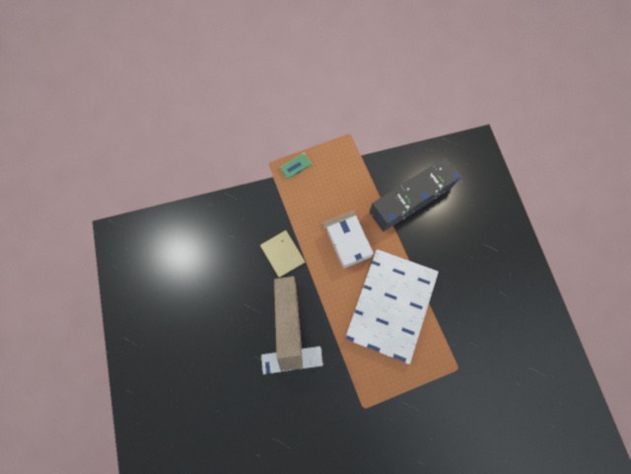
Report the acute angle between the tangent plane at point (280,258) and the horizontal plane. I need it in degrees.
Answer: 0
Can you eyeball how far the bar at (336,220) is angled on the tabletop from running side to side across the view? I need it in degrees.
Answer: 22
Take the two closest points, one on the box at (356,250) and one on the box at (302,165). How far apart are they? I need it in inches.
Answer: 7
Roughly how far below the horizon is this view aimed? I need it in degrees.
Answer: 75
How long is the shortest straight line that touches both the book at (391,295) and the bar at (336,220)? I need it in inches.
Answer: 4
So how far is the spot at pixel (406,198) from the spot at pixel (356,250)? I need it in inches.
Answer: 6
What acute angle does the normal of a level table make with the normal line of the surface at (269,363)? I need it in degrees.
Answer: 0
